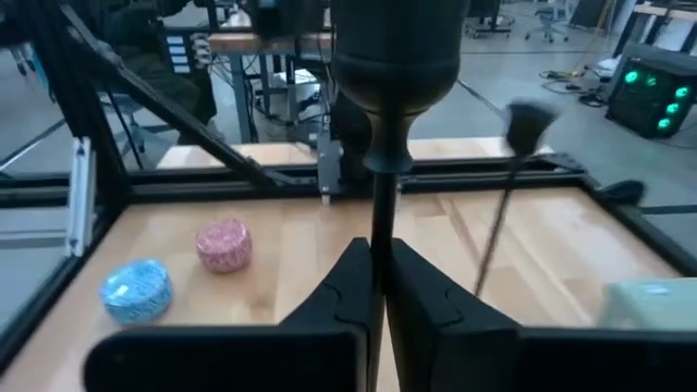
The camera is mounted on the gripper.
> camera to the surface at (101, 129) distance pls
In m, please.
approximately 0.465 m
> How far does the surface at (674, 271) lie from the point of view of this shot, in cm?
approximately 42.3 cm
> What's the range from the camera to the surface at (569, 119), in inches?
approximately 116.1 in
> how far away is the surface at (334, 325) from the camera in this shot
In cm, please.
approximately 5.9 cm
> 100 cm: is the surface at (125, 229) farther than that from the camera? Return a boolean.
false
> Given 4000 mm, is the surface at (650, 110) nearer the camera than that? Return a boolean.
true
